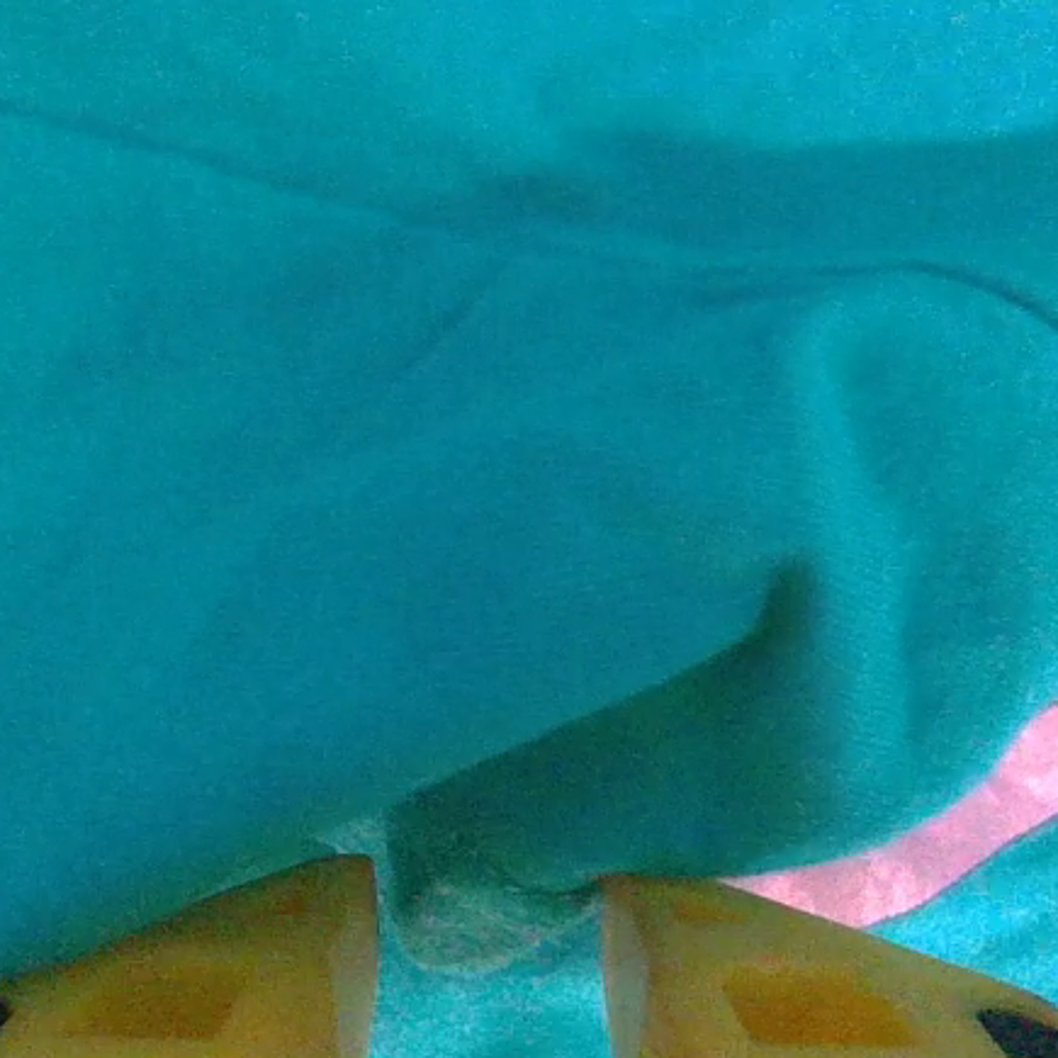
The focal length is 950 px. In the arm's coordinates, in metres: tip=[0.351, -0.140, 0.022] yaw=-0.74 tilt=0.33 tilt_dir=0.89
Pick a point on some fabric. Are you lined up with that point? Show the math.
Fabric: at (563, 431)
Spot straight below the gripper: (487, 910)
Gap right in the image ~ 0.007 m
Gap up in the image ~ 0.047 m
Image right, in the arm's axes = (cos(yaw), sin(yaw)) = (cos(-0.74), sin(-0.74)) = (0.738, -0.674)
Image up, in the arm's axes = (-sin(yaw), cos(yaw)) = (0.674, 0.738)
Move = gap right * image right + gap up * image up = 0.007 * (0.738, -0.674) + 0.047 * (0.674, 0.738) = (0.037, 0.030) m
New position = tip + move = (0.351, -0.140) + (0.037, 0.030) = (0.388, -0.110) m
Length of the move = sqrt(0.037**2 + 0.030**2) = 0.048 m
Lined up (within 0.02 m)? 0.048 >= 0.02, so no
